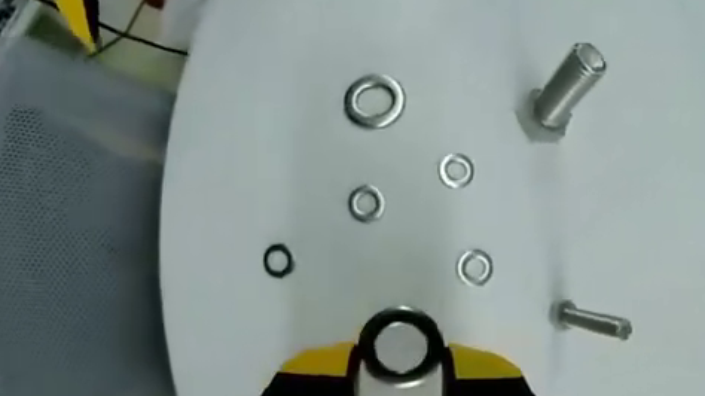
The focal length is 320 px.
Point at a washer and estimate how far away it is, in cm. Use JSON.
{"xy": [366, 84], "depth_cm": 18.1}
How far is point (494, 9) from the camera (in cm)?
18.9
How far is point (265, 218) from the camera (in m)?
0.17
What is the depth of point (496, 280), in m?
0.16
